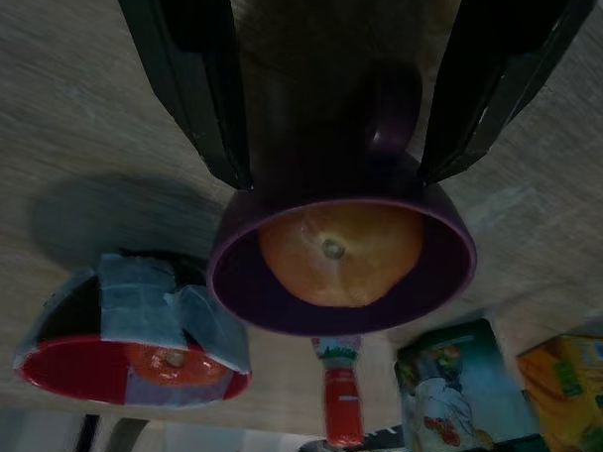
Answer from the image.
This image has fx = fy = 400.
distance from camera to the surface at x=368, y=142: 5 inches
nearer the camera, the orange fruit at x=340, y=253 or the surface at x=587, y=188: The orange fruit at x=340, y=253
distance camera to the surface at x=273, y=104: 6 inches
